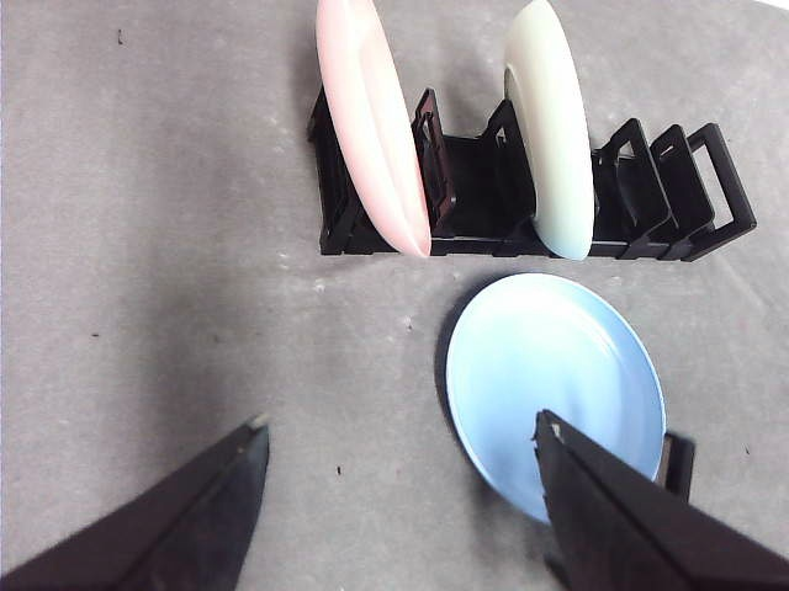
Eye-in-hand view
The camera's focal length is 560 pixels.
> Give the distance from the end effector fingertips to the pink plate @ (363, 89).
23.9 cm
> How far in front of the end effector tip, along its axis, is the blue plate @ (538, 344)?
32.5 cm
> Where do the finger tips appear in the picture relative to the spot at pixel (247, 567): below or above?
above
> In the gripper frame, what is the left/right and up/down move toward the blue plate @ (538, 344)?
right: 11.2 cm and down: 13.3 cm
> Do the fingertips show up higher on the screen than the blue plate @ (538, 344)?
no
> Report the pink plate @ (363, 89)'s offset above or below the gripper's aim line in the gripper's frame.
up: 7.0 cm
